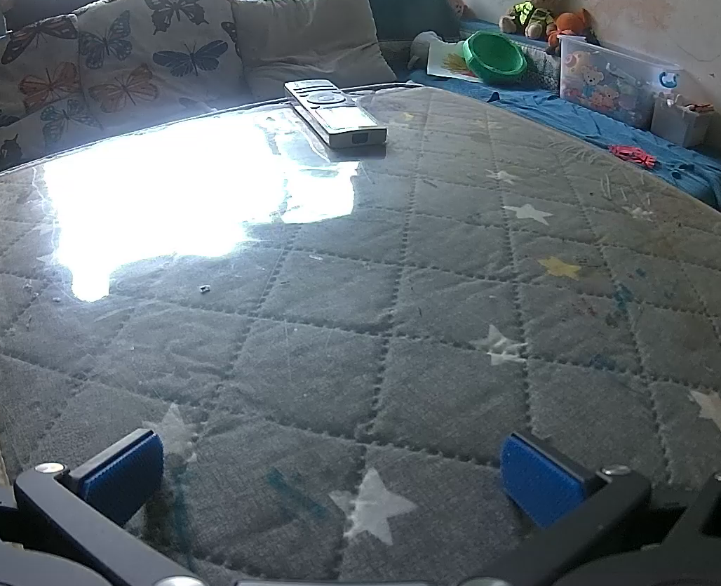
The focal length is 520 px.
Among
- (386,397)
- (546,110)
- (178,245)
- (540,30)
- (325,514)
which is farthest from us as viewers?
(540,30)

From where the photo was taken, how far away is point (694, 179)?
1.22m

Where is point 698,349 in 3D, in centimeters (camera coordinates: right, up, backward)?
(15.6, -2.4, -20.4)

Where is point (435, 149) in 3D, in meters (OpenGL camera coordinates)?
(0.058, 0.111, -0.390)

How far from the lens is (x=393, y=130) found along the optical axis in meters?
0.42

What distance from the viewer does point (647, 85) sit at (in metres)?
1.55

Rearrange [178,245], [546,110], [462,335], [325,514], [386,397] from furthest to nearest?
[546,110]
[178,245]
[462,335]
[386,397]
[325,514]

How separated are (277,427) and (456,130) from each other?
0.34m

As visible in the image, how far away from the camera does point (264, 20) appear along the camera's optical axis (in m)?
1.66

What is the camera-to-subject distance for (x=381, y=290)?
0.23m

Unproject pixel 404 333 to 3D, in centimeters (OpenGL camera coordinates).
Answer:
(1.7, -1.6, -20.6)

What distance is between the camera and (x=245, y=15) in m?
1.63

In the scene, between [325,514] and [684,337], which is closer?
[325,514]

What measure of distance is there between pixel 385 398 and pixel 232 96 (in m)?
1.66

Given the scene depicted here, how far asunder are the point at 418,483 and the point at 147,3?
1775 millimetres

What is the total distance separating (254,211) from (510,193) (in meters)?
0.16

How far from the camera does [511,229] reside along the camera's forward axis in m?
0.28

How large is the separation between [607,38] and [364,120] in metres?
1.98

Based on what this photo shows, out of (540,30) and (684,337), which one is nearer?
(684,337)

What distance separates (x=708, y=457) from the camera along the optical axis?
0.15m

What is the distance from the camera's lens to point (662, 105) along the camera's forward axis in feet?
4.96

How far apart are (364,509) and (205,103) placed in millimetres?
1657

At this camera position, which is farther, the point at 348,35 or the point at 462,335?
the point at 348,35
